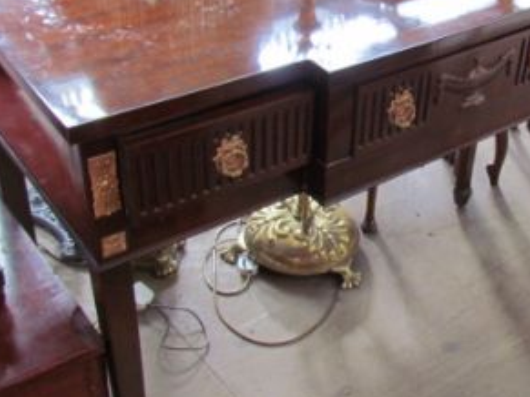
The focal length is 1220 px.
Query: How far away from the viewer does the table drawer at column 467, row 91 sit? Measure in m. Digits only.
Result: 2.30
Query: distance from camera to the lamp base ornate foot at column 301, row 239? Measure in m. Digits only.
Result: 3.14
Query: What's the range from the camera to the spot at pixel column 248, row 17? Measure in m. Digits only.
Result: 2.17
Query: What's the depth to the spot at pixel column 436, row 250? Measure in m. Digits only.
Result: 3.29
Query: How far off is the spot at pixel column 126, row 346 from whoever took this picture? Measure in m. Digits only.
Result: 2.16
